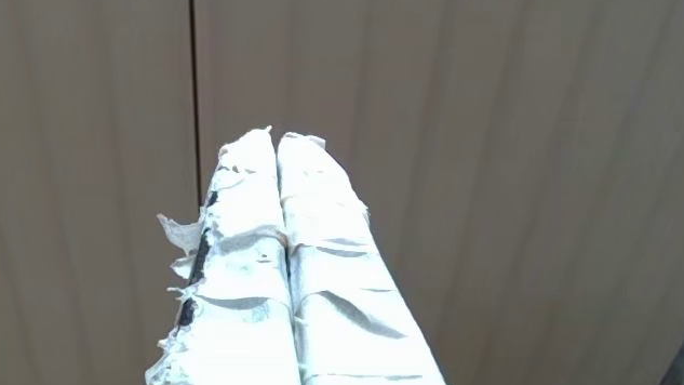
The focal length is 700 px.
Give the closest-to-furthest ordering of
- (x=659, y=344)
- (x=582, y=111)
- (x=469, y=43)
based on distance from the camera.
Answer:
1. (x=469, y=43)
2. (x=582, y=111)
3. (x=659, y=344)

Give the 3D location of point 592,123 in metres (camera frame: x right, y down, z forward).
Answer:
(0.162, -0.045, 0.504)

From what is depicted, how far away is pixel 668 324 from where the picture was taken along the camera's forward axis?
65.3 centimetres

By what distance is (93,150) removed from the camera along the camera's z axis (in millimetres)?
439

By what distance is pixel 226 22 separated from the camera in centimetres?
40.6

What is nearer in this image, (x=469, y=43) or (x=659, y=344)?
(x=469, y=43)

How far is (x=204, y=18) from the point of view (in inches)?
15.84

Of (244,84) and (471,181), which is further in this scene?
(471,181)

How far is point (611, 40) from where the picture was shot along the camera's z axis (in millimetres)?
467

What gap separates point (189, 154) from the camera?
1.494ft

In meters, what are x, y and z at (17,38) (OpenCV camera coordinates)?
(-0.187, -0.090, 0.384)

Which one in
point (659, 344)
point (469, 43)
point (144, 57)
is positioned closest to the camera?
point (144, 57)

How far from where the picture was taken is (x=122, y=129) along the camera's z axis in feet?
1.422

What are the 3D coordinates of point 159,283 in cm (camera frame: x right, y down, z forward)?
(-13.9, 6.9, 52.1)

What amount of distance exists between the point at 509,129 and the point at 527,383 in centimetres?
28.9

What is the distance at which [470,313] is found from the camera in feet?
1.982

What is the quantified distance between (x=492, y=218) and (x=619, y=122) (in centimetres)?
10.5

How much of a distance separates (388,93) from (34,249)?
26.9 cm

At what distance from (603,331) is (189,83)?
16.68 inches

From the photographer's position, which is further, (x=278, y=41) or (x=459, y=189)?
(x=459, y=189)

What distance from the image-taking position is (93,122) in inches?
16.81

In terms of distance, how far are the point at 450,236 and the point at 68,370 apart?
329 mm

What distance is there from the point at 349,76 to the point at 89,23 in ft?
0.525
